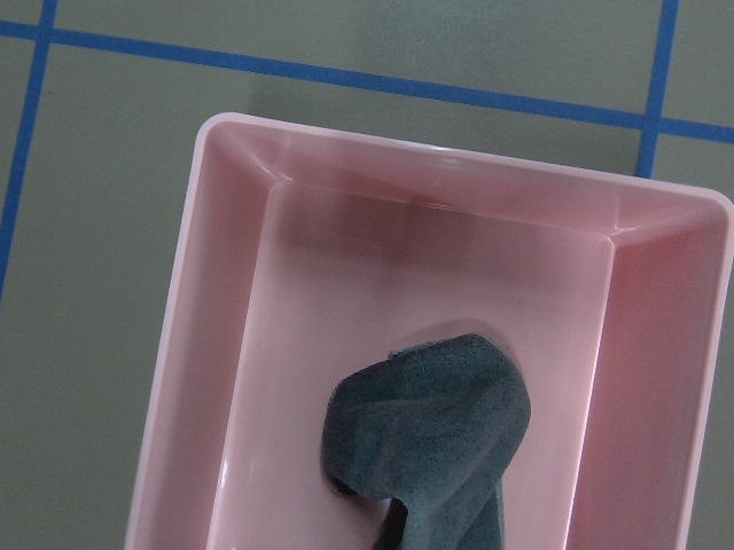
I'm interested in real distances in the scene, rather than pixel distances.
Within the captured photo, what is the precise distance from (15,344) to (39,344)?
0.017 metres

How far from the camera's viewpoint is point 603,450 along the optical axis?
12.39 inches

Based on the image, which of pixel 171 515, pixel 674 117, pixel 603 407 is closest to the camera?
pixel 171 515

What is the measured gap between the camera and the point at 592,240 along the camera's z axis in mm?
339

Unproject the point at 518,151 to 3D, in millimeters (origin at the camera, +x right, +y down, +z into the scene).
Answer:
(99, -80, 346)

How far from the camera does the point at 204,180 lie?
0.251 meters

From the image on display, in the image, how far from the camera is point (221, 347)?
1.027ft

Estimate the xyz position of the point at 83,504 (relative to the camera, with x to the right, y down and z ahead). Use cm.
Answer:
(-19.0, 15.5, 35.3)

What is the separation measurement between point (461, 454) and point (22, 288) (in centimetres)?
30.6

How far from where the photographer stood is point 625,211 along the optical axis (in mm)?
280

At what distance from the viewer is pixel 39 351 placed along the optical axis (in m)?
0.356

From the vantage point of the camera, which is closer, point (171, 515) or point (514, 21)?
point (171, 515)

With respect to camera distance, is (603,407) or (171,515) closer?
(171,515)

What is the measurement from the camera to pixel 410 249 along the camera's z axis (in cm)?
34.4

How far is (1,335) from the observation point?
0.357 m

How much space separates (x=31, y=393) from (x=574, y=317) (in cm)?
36.3

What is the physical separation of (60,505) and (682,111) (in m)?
0.488

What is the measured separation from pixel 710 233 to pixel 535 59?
165mm

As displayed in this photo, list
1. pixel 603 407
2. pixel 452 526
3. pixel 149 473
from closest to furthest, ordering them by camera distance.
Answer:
pixel 149 473
pixel 452 526
pixel 603 407

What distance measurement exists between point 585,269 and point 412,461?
0.556 ft

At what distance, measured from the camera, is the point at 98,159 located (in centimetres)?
35.6

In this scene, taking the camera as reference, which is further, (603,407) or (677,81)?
(677,81)

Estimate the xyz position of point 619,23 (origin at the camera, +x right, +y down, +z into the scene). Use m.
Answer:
(0.165, -0.164, 0.346)
